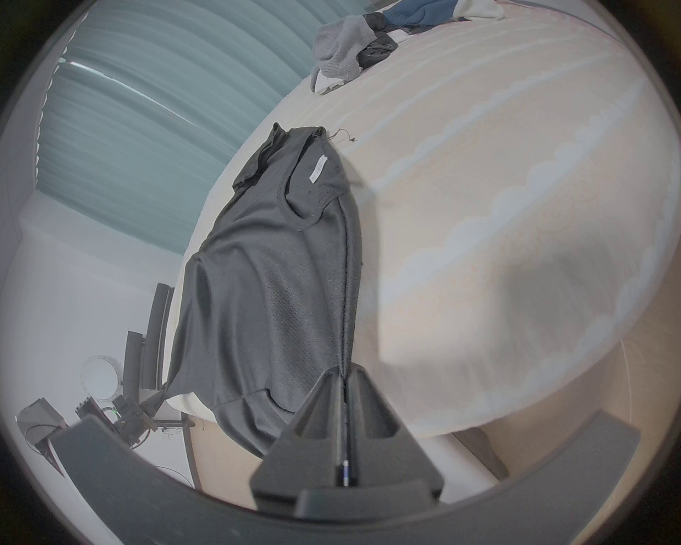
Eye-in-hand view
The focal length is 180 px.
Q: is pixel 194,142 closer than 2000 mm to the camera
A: Yes.
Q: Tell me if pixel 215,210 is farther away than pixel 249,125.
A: No.
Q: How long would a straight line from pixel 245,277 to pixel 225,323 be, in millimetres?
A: 56 mm.
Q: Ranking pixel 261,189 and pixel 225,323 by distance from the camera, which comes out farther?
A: Pixel 261,189.
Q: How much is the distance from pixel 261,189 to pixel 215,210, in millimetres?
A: 476 mm.
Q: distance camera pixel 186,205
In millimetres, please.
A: 1465 mm.
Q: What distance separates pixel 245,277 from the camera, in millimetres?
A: 187 mm.
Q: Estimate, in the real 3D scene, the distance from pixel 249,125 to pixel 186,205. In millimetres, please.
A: 1049 mm.
